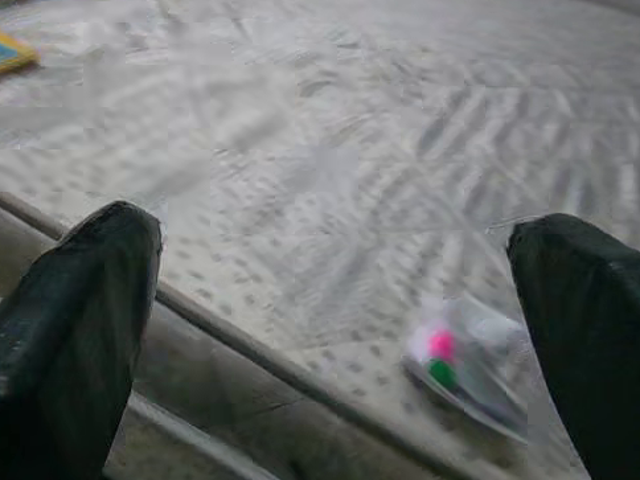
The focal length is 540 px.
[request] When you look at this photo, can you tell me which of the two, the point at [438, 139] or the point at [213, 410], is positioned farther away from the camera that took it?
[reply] The point at [438, 139].
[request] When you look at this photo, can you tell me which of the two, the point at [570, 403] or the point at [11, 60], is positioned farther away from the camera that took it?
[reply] The point at [11, 60].
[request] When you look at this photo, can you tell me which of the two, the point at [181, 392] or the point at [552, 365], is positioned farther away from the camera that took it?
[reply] The point at [181, 392].
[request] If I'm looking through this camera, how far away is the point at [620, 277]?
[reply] 7.4cm.
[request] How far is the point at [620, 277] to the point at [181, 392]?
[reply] 29.3cm.
